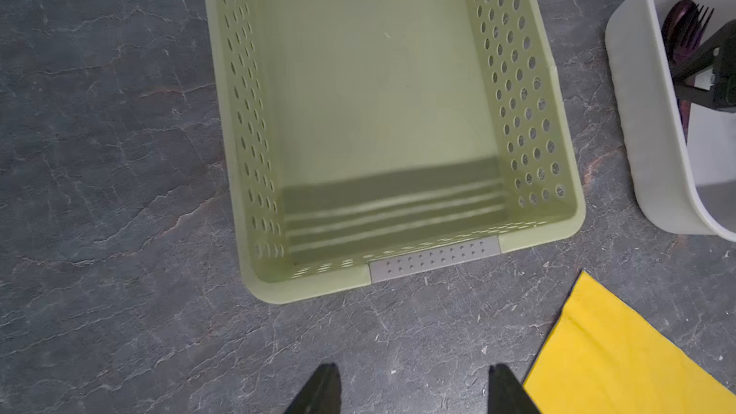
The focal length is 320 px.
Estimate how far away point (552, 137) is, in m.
0.22
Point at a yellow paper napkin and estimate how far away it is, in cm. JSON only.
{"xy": [631, 396], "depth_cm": 28.2}
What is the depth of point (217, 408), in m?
0.23
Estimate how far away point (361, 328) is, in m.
0.25
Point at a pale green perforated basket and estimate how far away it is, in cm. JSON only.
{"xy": [374, 73], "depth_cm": 28.1}
